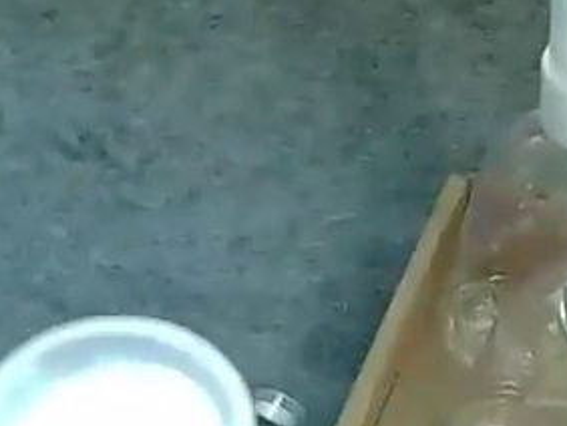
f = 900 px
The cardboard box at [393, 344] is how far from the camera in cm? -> About 24.8 cm.
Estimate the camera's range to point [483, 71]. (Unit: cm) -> About 35.5 cm.
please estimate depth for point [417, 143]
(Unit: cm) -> About 33.6 cm.
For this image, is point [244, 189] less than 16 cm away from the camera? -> Nope.
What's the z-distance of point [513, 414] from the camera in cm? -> About 27.7 cm.
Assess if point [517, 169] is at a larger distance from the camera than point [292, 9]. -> Nope.
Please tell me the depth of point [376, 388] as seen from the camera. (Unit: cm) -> About 24.4 cm.
